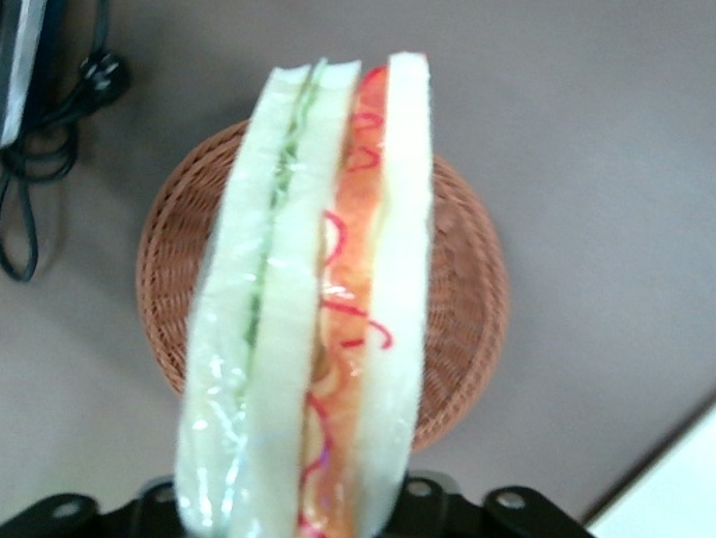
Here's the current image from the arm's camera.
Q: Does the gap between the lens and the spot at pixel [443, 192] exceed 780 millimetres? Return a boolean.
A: False
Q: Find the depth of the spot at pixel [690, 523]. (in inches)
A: Looks like 18.7 inches.
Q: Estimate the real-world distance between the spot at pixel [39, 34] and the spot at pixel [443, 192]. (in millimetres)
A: About 300 millimetres.
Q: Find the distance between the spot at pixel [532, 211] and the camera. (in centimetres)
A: The camera is 43.7 centimetres from the spot at pixel [532, 211].
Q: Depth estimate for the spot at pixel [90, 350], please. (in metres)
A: Close to 0.530 metres.
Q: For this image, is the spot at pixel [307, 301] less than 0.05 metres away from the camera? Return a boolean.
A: False
